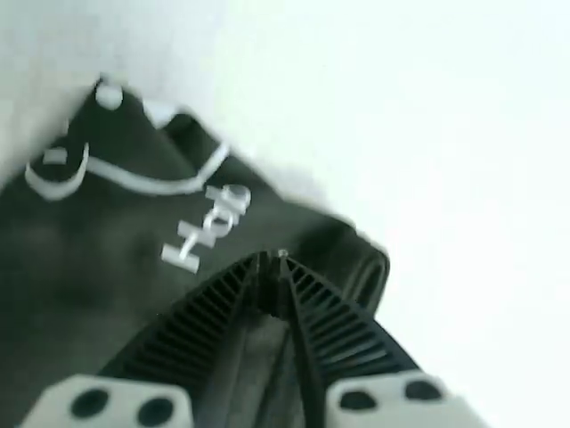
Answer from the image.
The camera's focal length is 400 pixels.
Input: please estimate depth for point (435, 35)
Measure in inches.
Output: 9.5
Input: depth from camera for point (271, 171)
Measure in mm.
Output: 213
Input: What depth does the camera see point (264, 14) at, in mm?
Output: 210
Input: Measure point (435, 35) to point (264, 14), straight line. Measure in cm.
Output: 10.4
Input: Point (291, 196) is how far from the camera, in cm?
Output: 21.6
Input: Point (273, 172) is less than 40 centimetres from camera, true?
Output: yes
